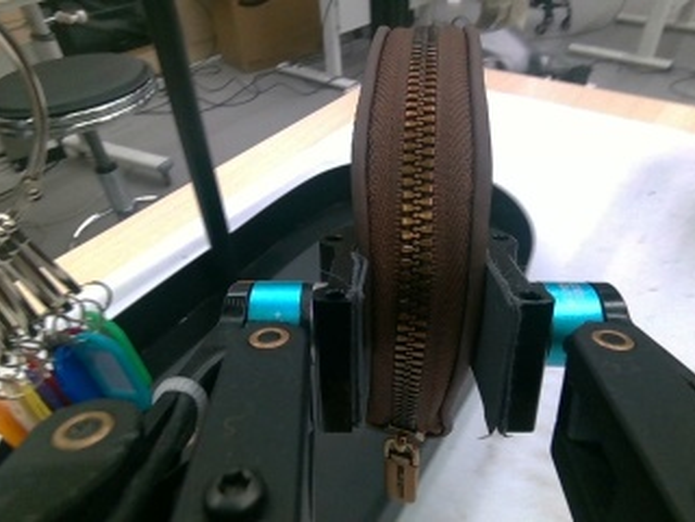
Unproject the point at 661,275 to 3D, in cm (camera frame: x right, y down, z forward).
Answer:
(18.6, 0.8, 26.8)

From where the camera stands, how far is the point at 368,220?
0.09 meters

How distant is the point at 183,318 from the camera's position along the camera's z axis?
25.9cm

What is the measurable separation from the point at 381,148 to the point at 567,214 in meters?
0.27

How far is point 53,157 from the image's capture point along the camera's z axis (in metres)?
1.78

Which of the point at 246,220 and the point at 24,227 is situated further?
the point at 24,227

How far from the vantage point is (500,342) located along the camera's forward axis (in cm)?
8.1

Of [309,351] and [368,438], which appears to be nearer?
[309,351]

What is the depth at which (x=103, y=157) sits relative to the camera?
1.05 meters

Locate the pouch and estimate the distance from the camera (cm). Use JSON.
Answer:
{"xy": [415, 196], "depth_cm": 8.7}

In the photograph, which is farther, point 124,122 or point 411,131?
point 124,122

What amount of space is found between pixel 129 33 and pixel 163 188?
1.25 m

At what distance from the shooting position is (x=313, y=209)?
0.32 metres

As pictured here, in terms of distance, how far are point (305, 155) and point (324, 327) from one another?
343mm

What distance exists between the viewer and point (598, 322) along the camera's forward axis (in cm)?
7.3

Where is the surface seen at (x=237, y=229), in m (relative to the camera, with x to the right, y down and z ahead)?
(-0.062, -0.018, 0.274)

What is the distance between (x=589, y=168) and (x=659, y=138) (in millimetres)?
90

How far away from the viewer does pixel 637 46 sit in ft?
7.91
